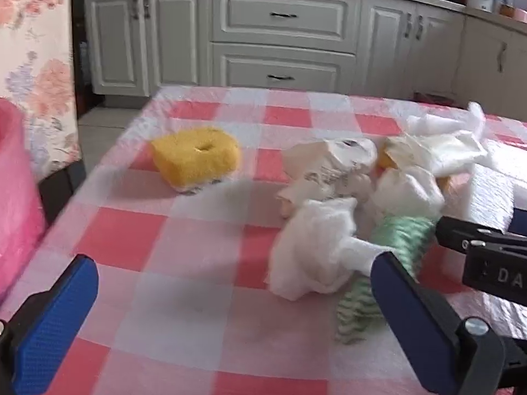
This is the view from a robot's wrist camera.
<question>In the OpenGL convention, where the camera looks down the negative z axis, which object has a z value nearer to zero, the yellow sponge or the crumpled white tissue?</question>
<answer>the crumpled white tissue</answer>
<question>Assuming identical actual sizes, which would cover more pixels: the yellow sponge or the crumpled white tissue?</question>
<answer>the crumpled white tissue</answer>
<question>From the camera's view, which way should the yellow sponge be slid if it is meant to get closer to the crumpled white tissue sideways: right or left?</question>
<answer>right</answer>
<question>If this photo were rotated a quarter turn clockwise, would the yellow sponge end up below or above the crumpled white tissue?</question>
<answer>above</answer>
